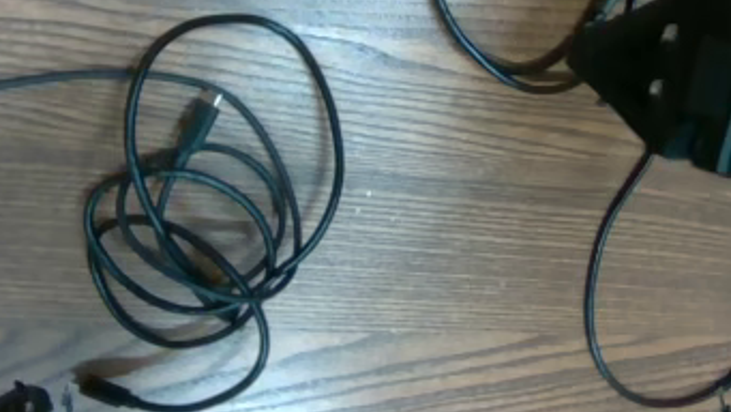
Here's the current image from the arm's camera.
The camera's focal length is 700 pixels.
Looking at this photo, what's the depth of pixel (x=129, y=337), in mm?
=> 367 millimeters.
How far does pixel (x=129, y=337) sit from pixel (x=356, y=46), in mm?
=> 191 millimeters.
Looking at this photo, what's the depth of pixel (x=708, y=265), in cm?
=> 43.4 centimeters.
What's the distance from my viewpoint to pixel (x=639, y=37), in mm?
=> 264 millimeters.
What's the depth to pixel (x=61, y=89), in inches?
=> 13.3 inches.
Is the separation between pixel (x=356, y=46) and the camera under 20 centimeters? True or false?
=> False.
